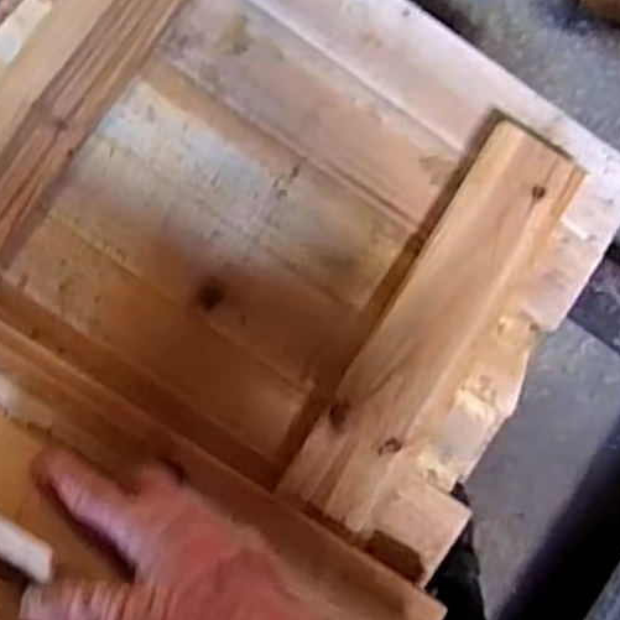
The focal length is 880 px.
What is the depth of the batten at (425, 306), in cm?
64.4
